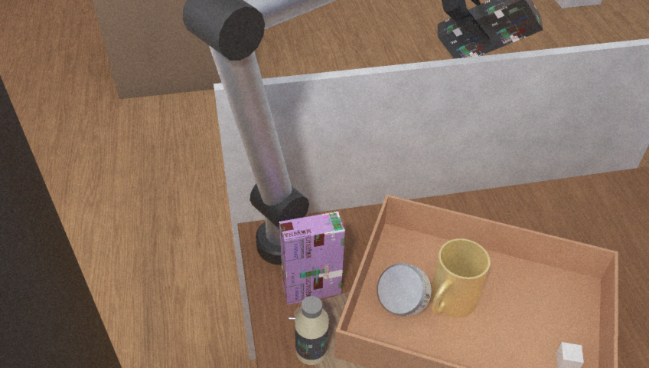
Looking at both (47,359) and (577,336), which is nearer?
(47,359)

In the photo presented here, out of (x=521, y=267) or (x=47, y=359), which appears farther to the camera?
(x=521, y=267)

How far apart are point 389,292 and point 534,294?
259mm

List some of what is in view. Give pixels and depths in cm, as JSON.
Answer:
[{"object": "can", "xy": [403, 290], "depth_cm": 101.6}, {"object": "box", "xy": [495, 24], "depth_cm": 120.6}]

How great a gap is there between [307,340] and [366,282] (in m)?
0.20

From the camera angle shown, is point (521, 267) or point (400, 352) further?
point (521, 267)

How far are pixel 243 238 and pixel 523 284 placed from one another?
1.650 ft

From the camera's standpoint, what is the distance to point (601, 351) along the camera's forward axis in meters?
0.99

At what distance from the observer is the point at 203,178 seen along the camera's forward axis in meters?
2.34

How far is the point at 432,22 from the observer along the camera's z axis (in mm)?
3148

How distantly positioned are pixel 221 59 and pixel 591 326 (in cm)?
73.1

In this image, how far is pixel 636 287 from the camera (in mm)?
1099

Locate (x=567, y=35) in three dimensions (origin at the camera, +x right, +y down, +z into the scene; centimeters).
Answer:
(118.6, -72.3, 308.4)

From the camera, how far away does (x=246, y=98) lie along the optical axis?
0.84 metres

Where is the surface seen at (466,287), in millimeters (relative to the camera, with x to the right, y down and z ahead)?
(221, 160, 983)

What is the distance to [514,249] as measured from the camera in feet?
3.69

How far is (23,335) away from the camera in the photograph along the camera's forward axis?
2.774ft

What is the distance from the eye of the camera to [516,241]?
111.0 cm
